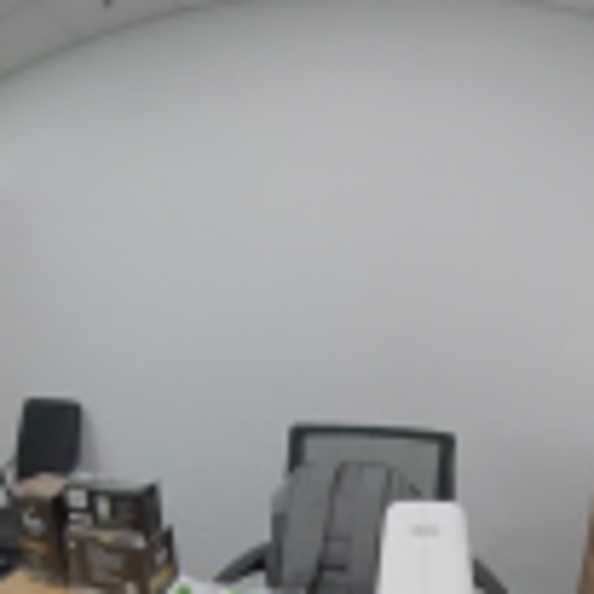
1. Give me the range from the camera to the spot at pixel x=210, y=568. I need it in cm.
Estimated at 171.1 centimetres.
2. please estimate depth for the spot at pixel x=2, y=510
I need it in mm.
I'd estimate 1709 millimetres.
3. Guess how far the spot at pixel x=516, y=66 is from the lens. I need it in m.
Looks like 1.684 metres.
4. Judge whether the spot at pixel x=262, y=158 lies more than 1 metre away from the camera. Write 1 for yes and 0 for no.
1
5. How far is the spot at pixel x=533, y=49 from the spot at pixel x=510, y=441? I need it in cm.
Just about 153.4 centimetres.
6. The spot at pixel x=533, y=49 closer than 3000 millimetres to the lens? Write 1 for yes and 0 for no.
1
